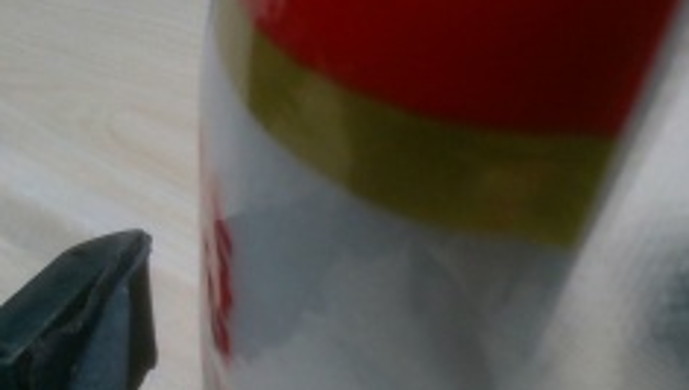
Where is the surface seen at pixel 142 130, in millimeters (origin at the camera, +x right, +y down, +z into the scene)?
(-96, -30, 302)

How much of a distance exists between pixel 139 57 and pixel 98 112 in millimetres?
64

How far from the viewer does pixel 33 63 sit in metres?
0.368

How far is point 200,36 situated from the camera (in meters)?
0.392

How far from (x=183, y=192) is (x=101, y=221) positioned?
0.112 feet

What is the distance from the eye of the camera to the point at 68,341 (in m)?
0.070

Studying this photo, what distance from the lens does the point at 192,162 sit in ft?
0.914

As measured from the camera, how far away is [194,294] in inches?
8.38

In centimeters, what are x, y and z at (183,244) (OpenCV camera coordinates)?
(-5.9, 1.9, 23.4)

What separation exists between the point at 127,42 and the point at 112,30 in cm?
2.3

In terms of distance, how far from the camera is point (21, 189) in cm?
26.6

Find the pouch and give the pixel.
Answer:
(479, 233)

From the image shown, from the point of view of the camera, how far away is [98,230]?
24.3 centimetres

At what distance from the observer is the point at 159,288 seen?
21.5cm

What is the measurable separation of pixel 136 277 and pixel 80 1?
42.0cm
